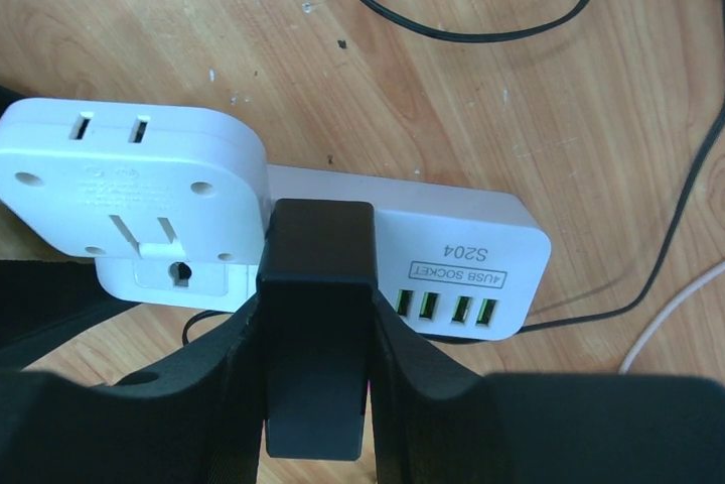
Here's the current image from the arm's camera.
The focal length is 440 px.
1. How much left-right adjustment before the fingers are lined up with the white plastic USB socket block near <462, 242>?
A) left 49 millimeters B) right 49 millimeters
B
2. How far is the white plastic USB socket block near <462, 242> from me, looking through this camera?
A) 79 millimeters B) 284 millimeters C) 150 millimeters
C
